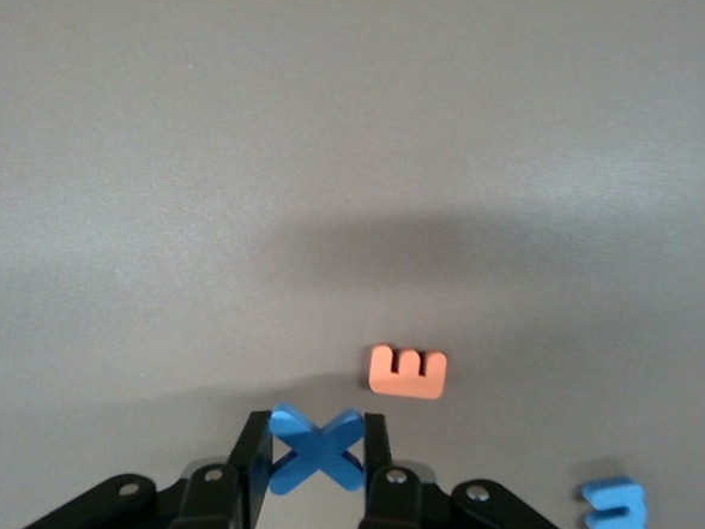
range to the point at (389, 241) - 20.1 centimeters
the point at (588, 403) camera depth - 20.9 centimeters
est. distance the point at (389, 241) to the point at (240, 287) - 6.7 centimeters
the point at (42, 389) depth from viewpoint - 19.7 centimeters
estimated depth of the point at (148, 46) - 19.2 centimeters
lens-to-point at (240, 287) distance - 19.9 centimeters
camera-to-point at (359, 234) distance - 20.0 centimeters
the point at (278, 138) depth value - 19.7 centimeters
